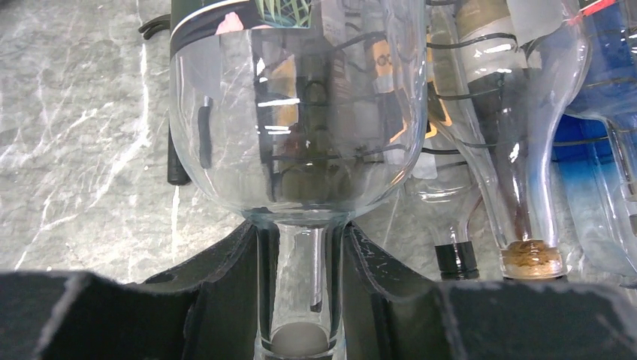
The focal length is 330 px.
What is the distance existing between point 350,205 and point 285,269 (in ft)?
0.12

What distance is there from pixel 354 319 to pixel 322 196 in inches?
1.62

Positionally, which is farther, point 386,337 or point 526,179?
point 526,179

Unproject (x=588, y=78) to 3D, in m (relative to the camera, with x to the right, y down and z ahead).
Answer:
(0.166, -0.064, 0.196)

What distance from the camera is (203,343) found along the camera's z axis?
0.06 m

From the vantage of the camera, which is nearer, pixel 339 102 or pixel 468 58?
pixel 339 102

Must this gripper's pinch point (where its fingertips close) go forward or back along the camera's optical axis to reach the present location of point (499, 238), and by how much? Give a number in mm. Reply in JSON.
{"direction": "forward", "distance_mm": 27}

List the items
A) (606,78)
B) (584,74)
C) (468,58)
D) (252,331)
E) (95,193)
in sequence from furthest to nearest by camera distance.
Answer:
(95,193)
(468,58)
(606,78)
(584,74)
(252,331)

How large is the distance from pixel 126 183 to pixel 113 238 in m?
0.05

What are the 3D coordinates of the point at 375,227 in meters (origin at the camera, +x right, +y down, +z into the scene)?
(0.057, 0.045, 0.320)

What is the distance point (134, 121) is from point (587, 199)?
44.9 cm

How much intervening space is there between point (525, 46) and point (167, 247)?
30.1 centimetres

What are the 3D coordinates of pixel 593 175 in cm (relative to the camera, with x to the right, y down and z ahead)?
(26.3, -0.6, 30.5)

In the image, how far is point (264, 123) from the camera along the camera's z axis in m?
0.11

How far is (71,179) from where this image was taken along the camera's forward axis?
0.29 metres

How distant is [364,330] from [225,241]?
54 millimetres

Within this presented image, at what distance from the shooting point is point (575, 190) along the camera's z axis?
337mm

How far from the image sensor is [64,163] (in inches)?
11.37

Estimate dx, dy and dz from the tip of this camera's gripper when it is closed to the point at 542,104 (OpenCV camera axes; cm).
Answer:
(12.1, -5.7, 1.5)

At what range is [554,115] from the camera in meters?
0.16

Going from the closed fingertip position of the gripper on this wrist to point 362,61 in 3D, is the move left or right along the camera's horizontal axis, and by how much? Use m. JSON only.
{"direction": "right", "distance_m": 0.021}

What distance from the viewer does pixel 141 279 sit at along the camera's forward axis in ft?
0.93

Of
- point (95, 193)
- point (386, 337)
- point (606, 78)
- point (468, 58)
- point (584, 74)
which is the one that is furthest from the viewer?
point (95, 193)

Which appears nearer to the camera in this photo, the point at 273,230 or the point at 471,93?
the point at 273,230

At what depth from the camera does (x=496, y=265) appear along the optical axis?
33.2 centimetres

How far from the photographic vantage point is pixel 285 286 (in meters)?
0.13

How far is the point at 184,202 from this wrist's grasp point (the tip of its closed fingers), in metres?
0.19
